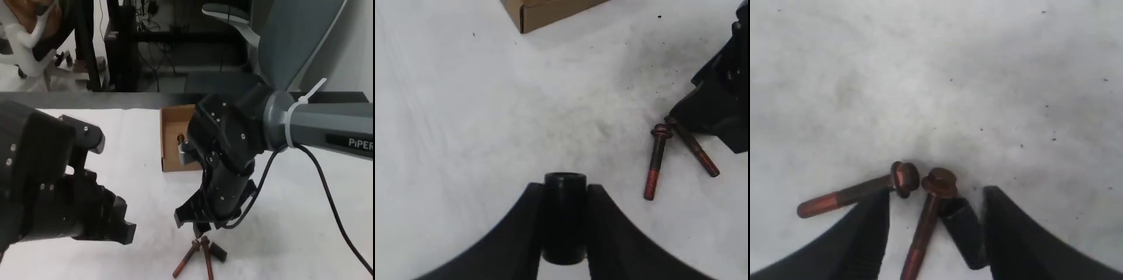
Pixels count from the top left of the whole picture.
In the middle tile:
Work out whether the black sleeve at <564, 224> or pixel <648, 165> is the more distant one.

Pixel <648, 165>

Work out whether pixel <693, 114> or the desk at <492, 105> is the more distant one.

The desk at <492, 105>

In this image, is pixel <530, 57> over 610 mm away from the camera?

No

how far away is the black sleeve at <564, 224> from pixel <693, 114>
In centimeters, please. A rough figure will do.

16 cm

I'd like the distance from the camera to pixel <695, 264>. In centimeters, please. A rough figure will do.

25 cm

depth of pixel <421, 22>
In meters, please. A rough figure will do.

0.30 m

